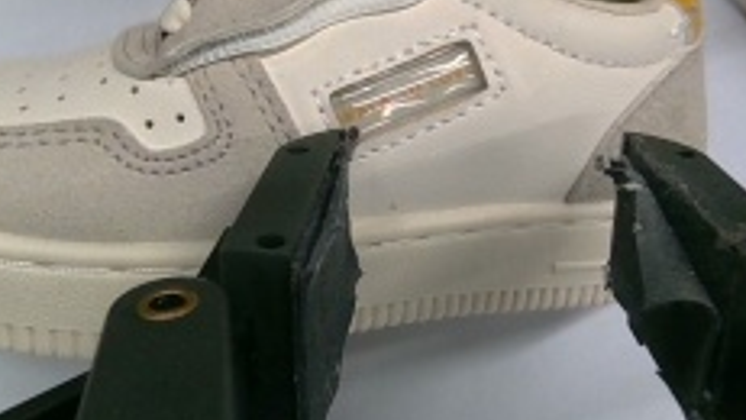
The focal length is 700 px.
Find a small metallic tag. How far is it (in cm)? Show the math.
Pixel: (408, 92)
Edges: (336, 121), (477, 63)
Size in the image = sqrt((477 - 336)^2 + (121 - 63)^2) = 152 px
Physical size ≈ 2.8 cm
Depth = focal length * physical size / size in the image = 700 * 2.8 / 152 = 12.9 cm
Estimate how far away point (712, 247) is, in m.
0.079
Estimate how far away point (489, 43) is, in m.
0.128
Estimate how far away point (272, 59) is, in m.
0.119
